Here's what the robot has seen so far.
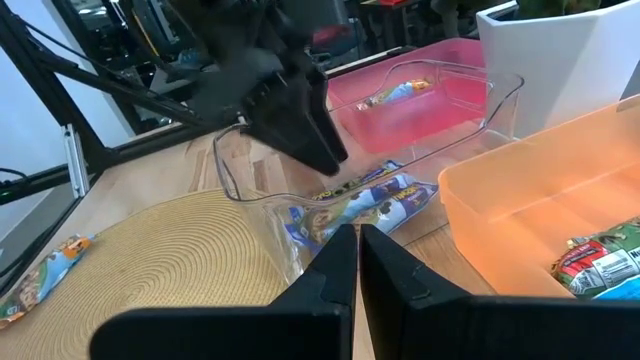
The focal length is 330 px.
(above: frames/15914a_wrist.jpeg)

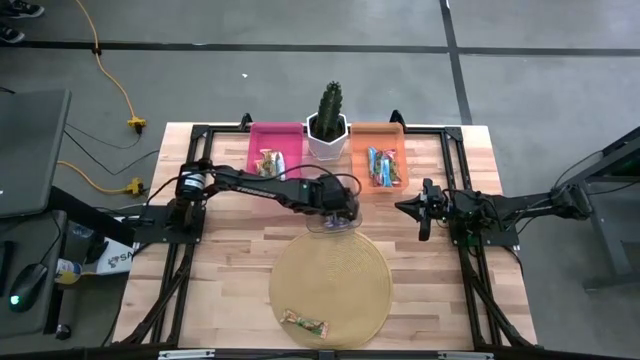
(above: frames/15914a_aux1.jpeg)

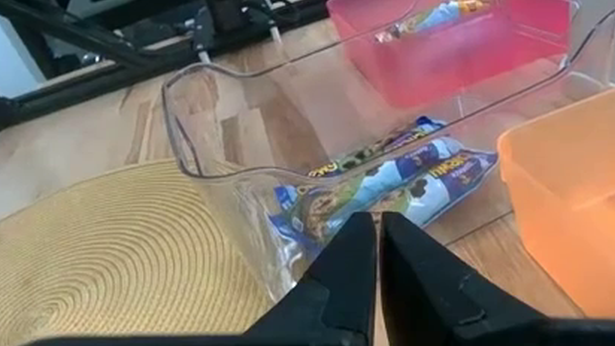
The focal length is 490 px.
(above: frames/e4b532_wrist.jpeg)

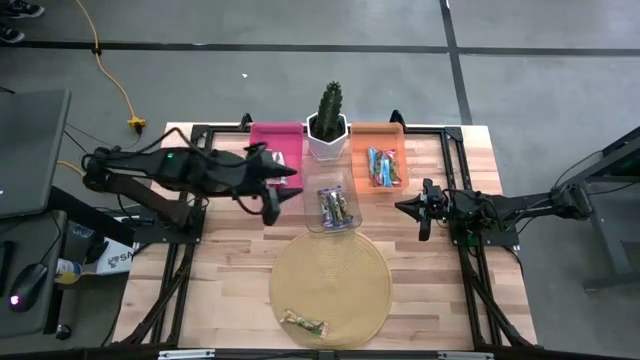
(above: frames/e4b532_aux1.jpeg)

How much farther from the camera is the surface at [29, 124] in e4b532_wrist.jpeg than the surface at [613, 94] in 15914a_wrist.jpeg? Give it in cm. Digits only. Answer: 40.3
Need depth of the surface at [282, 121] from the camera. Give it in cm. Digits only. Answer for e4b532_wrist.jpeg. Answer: 48.5
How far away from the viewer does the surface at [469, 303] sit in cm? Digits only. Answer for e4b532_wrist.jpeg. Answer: 6.5
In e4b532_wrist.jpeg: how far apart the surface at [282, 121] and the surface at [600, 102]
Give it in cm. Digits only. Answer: 29.6
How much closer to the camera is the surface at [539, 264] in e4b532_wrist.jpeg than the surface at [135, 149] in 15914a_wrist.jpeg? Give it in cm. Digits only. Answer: 45.7
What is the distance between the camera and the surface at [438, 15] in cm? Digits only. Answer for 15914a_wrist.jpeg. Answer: 298.0
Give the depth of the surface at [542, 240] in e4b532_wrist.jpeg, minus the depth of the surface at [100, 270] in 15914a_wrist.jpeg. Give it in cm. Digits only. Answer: -14.0
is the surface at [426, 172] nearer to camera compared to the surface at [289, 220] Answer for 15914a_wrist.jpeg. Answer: nope
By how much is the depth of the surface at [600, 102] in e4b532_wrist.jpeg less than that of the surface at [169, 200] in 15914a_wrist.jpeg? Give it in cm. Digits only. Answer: 24.3
